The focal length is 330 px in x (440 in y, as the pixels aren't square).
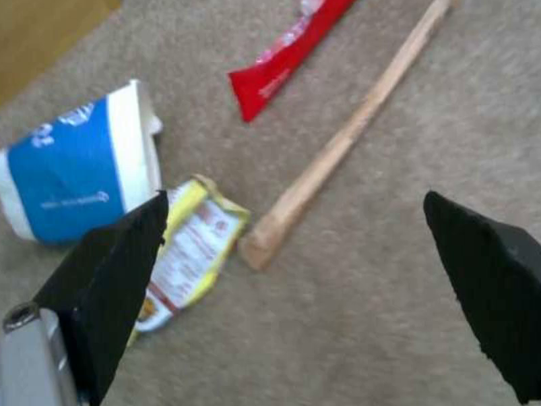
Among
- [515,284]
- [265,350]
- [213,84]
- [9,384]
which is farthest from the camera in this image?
[213,84]

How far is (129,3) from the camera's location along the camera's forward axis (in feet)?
1.365

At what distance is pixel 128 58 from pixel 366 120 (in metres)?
0.272

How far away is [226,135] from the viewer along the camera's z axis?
0.296 meters

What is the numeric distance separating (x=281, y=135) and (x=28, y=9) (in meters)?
0.307

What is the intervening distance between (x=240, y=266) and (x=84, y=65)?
0.934ft

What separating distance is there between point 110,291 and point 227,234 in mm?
152

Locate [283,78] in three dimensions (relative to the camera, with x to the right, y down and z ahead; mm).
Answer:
(12, -85, 298)

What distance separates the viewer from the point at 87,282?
7.9 cm

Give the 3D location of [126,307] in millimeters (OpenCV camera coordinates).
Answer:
(-42, 23, 95)

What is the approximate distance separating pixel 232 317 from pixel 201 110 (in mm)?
158

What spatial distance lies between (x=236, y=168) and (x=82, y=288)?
20.5 cm

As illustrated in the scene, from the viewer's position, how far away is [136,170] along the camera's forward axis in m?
0.240

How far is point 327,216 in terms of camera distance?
0.245 metres

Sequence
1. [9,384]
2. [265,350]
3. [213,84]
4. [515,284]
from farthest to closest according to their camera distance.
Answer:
[213,84], [265,350], [515,284], [9,384]

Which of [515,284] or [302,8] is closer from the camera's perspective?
[515,284]

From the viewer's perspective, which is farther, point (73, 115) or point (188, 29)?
point (188, 29)

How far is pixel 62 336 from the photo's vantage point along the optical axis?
7.4cm

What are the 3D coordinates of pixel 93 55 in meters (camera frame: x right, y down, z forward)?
(-0.208, -0.130, 0.383)

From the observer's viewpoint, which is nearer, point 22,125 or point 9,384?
point 9,384

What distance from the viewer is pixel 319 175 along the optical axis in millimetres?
244

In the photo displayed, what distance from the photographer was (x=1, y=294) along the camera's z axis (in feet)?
0.907

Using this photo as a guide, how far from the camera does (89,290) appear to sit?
0.078 m
